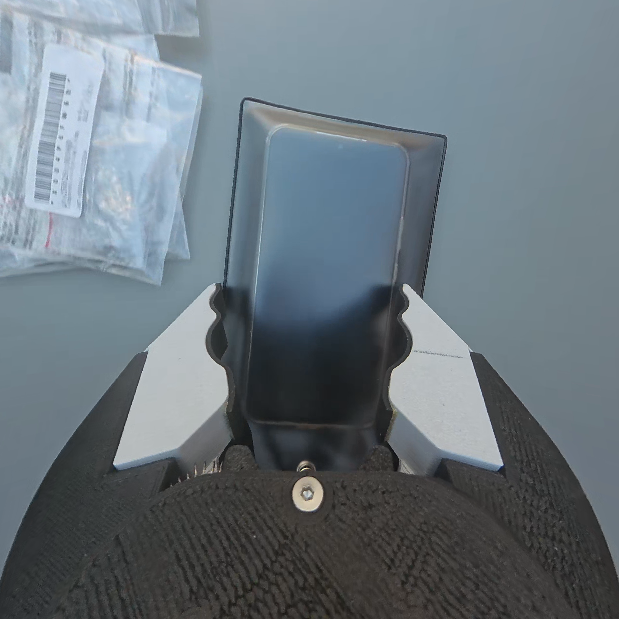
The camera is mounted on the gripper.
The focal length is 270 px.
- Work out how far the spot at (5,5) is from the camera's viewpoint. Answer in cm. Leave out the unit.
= 12.2
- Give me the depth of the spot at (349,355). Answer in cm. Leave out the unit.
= 14.6
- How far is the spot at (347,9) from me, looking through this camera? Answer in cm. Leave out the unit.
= 14.3
